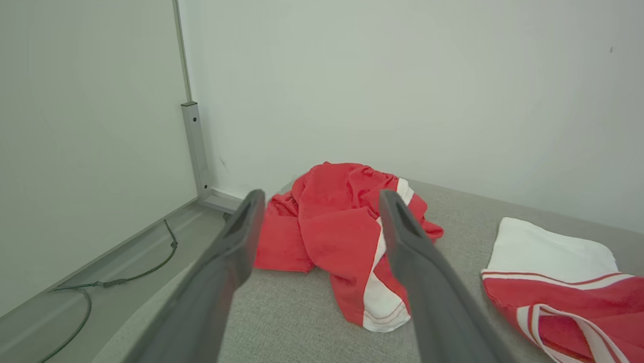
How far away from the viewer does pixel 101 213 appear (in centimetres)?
61.6

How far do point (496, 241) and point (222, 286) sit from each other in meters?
0.343

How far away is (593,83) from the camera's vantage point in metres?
0.451

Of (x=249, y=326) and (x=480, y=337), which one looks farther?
(x=249, y=326)

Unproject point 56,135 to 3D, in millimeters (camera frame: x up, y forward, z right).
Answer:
(84, 503, -489)

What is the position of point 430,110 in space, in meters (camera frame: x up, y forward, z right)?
(0.141, 0.570, 0.216)

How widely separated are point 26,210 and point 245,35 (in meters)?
0.556

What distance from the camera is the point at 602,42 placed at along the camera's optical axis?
426mm

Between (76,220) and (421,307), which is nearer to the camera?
(421,307)

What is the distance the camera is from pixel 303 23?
59.7 cm

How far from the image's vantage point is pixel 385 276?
0.262 m

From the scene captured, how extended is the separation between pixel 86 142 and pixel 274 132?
1.305ft

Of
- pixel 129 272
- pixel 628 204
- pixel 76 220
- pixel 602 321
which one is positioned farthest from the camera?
pixel 129 272

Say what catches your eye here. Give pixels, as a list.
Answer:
- thin cable [86,316]

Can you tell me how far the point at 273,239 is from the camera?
12.35 inches

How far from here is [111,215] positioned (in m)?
0.640

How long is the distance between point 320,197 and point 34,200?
53.5 centimetres

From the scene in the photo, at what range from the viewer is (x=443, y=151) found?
59.3cm
